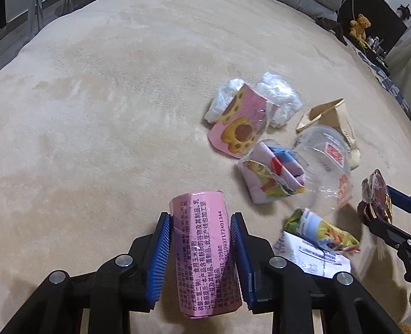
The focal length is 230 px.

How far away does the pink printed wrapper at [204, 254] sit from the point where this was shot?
9.9 cm
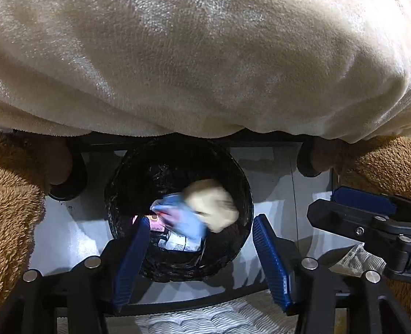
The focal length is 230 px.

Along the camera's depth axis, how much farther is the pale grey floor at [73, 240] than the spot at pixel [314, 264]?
34.3 cm
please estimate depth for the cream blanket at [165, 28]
7.4 cm
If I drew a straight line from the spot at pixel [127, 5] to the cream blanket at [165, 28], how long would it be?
1.8 cm
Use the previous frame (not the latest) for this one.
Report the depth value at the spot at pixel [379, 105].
51.9 cm
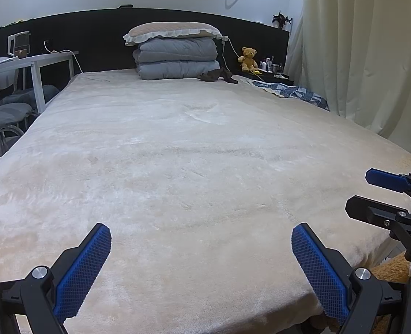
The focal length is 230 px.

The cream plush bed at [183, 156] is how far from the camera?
46.8 cm
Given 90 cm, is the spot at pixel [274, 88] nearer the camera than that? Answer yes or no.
No
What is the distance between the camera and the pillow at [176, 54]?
142.7 cm
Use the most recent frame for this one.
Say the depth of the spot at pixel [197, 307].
21.1 cm
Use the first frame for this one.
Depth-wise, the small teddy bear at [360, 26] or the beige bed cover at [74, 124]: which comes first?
The beige bed cover
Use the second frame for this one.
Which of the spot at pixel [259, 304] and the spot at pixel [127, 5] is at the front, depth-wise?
The spot at pixel [127, 5]
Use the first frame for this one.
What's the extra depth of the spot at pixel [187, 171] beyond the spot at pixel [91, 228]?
5.2 cm
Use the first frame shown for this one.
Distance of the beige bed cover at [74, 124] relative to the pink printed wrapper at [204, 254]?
14.7 cm
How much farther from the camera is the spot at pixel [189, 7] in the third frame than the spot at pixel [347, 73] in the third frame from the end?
116.2 cm
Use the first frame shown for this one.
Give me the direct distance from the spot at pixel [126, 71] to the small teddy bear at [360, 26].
215.8 cm
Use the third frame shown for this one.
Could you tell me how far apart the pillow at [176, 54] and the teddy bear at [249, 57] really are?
92.7 cm
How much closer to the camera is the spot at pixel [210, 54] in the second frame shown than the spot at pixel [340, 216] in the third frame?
26.5 cm
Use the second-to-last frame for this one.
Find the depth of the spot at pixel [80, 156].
36.4 cm
